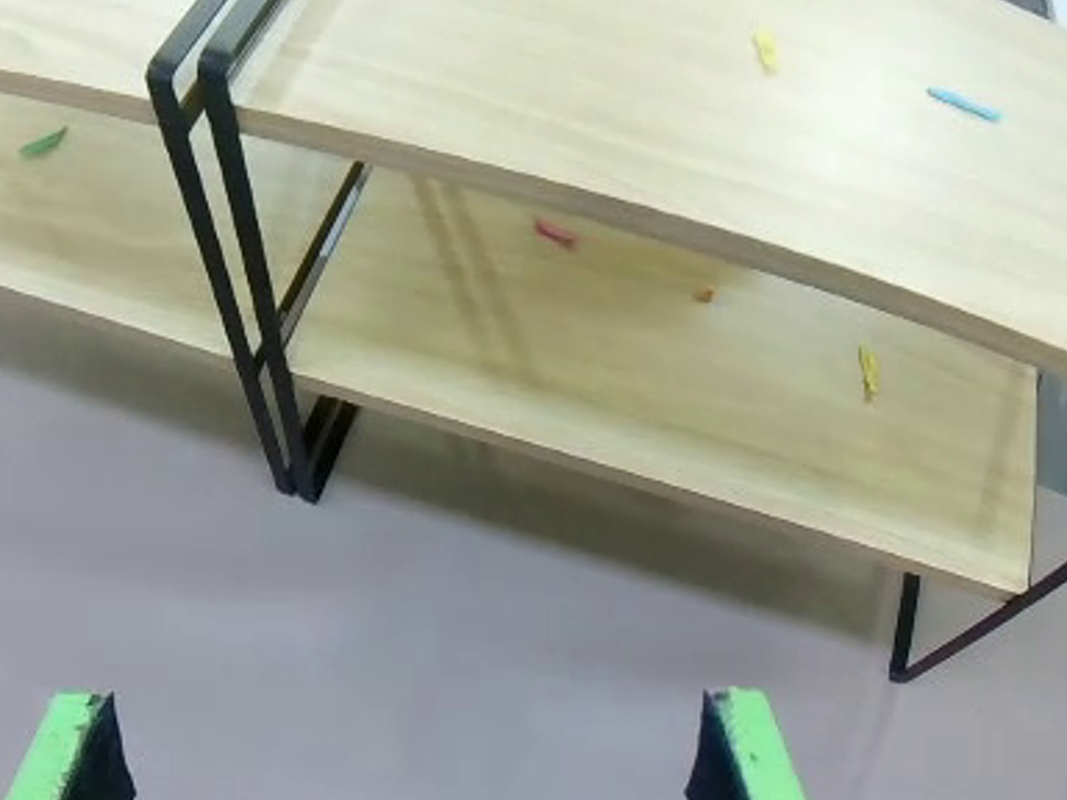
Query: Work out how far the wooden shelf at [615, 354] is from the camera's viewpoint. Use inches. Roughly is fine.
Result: 19
